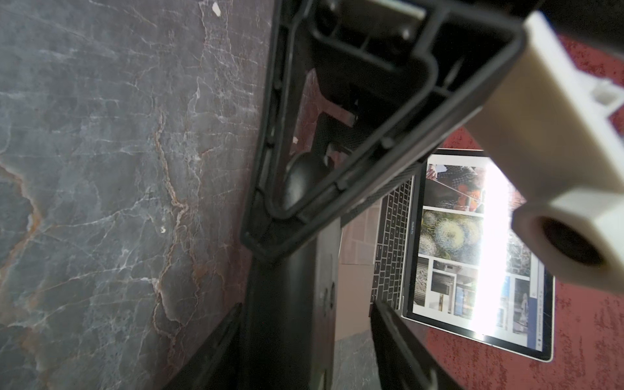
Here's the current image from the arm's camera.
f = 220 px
Which direction along the image's vertical axis must the gripper shift to point at the mouse at [283, 303]?
Up in the wrist-cam view.
The laptop at [472, 253] sideways from the fingers: how far? No need to be exact.
It comes to 0.28 m to the right.
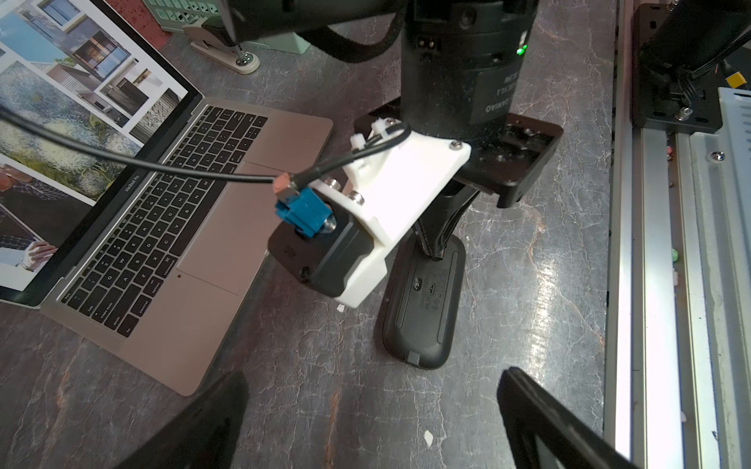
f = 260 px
The laptop at [162, 251] sideways from the fingers: how far? No need to be exact.
It comes to 0.23 m to the left.
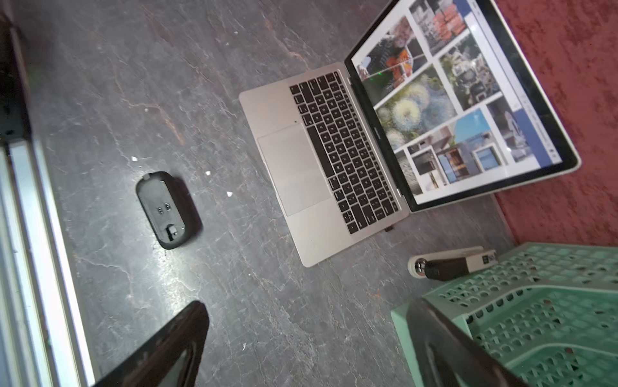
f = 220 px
The white-and-black gadget at [451, 263] sideways from the fingers: how far? No need to be exact.
It comes to 0.23 m to the right.
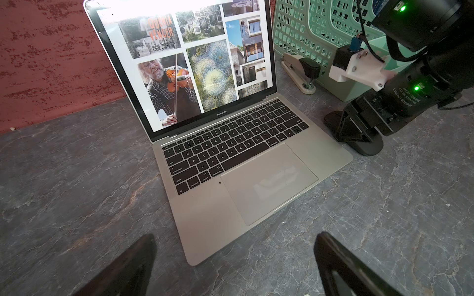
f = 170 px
The flat black mouse at [367, 148] sideways from the fingers: how far? No need to be exact.
It comes to 0.24 m to the right.
